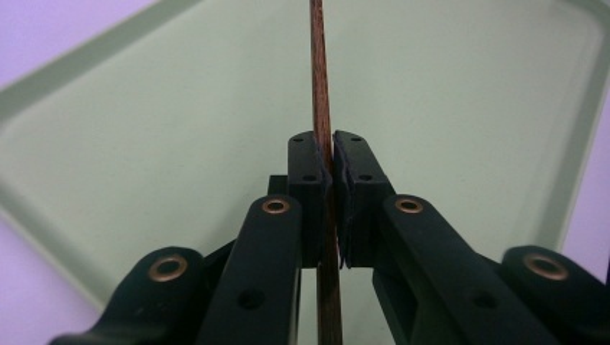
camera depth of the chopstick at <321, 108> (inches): 4.9
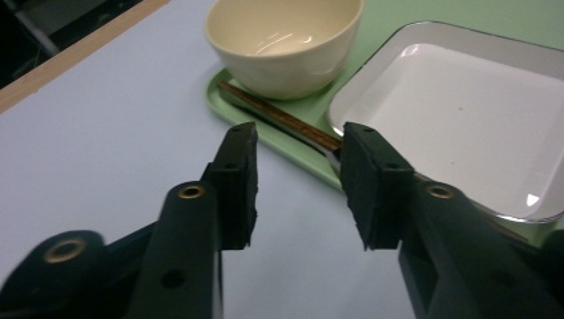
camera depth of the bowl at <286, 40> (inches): 11.1
